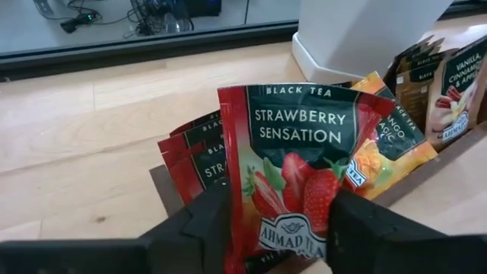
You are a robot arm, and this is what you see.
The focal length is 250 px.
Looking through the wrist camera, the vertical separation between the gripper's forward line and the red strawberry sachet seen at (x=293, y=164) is 2cm up.
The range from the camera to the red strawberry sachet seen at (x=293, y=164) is 8cm.
